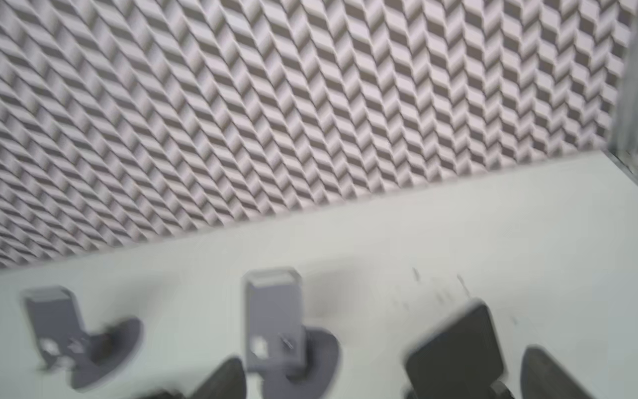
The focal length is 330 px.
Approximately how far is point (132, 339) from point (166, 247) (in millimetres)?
165

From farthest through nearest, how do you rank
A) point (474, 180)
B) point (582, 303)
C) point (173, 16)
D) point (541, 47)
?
1. point (474, 180)
2. point (173, 16)
3. point (541, 47)
4. point (582, 303)

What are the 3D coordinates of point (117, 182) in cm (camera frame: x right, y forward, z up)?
(-32.7, 61.6, 2.6)

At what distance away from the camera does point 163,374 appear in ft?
1.375

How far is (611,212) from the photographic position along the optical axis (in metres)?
0.358

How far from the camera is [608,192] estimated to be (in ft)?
1.248

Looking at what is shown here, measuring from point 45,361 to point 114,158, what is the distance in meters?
0.281

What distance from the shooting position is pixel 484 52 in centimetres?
41.1

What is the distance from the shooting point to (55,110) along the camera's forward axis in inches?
21.87

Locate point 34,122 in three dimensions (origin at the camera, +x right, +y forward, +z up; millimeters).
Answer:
(-416, 572, 110)

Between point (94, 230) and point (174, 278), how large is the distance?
24.3 cm

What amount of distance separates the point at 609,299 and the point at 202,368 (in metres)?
0.438

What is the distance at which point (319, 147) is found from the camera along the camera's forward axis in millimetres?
527

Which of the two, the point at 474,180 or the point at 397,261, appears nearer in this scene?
the point at 397,261

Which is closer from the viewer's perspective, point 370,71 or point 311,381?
point 311,381

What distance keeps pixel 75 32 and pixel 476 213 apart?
1.896ft

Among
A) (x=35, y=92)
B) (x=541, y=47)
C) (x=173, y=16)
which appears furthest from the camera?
(x=35, y=92)

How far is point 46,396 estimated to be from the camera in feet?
1.501

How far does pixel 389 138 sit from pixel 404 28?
0.149 meters

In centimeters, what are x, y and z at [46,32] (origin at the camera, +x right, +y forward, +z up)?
(-34.7, 49.1, 20.5)

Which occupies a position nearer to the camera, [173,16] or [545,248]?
[545,248]

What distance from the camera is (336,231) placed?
19.78 inches

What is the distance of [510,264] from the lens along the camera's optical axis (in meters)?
0.359
